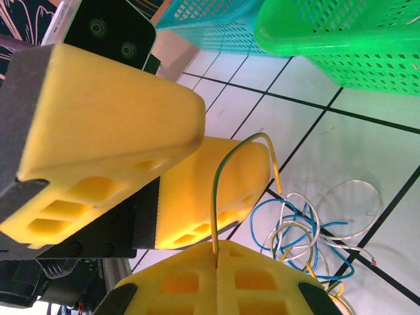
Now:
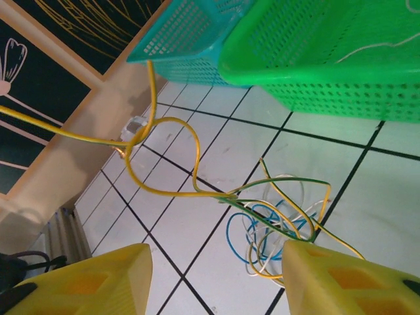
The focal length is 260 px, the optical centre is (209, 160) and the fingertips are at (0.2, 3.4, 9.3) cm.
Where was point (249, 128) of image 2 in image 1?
[288, 105]
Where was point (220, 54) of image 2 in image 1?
[258, 16]
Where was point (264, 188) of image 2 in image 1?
[302, 178]
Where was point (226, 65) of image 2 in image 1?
[264, 31]
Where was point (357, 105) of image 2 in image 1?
out of view
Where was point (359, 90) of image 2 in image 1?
out of view
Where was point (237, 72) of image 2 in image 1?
[277, 39]
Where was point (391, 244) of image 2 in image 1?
out of view
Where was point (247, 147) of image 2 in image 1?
[285, 129]
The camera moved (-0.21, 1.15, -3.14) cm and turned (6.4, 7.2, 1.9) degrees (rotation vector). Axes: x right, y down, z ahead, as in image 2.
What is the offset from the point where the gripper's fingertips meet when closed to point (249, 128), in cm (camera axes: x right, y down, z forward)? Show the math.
Same point in image 1: (288, 105)
Lens distortion: small
With the camera's turn undone = (288, 105) rotated by (-6.4, -7.2, -1.9) degrees = (251, 134)
Parallax in y = 134 - 128 = 6 px, too small to triangulate
Depth by eye: about 34.3 cm
Right of the camera = (x - centre x) * depth / focal length = (249 - 209) * 34.3 / 260 = 5.3 cm
Down from the camera = (y - centre y) * depth / focal length = (128 - 160) * 34.3 / 260 = -4.2 cm
From the fingertips = (right, down, depth) - fingertips = (5.3, -4.2, 34.3) - (0.2, 3.4, 9.3) = (5.1, -7.6, 25.0) cm
Between the fingers? no
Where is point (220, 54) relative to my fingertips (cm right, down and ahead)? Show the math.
Same point in image 1: (258, 16)
Lens distortion: small
With the camera's turn undone = (258, 16) rotated by (-6.4, -7.2, -1.9) degrees = (219, 53)
Parallax in x = 219 - 220 = -1 px, too small to triangulate
Depth by eye: about 28.4 cm
Right of the camera = (x - centre x) * depth / focal length = (220 - 209) * 28.4 / 260 = 1.2 cm
Down from the camera = (y - centre y) * depth / focal length = (54 - 160) * 28.4 / 260 = -11.6 cm
From the fingertips = (right, down, depth) - fingertips = (1.2, -11.6, 28.4) - (0.2, 3.4, 9.3) = (1.0, -15.0, 19.1) cm
Between the fingers? no
